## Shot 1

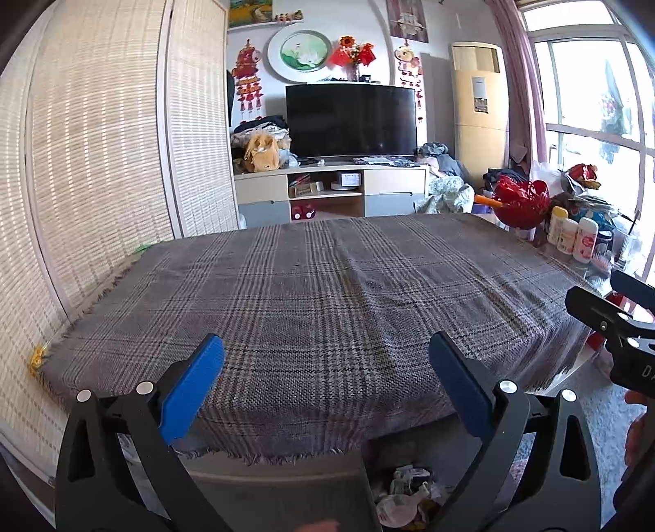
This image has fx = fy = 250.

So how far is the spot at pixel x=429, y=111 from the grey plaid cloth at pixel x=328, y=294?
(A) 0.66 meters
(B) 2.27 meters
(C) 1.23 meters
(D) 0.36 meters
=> (B) 2.27 meters
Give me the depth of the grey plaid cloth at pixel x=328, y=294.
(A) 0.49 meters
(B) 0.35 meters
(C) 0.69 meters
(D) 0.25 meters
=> (B) 0.35 meters
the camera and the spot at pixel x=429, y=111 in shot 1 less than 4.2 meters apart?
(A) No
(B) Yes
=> (B) Yes
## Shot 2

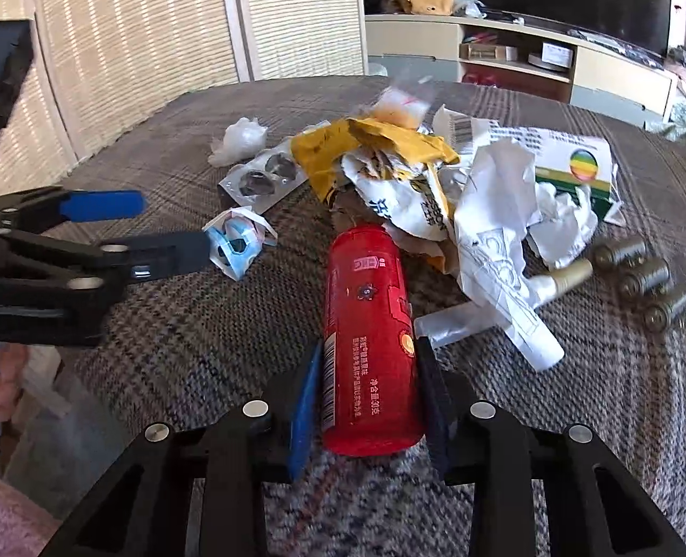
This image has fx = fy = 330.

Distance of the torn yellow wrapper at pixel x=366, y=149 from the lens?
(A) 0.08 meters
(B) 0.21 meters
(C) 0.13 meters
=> (C) 0.13 meters
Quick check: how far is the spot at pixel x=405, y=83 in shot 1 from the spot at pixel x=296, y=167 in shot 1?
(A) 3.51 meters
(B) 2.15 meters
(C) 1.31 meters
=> (C) 1.31 meters
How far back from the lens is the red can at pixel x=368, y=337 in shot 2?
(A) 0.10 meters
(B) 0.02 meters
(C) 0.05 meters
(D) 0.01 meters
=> (A) 0.10 meters
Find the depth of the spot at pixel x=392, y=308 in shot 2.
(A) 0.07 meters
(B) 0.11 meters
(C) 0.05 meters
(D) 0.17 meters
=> (B) 0.11 meters
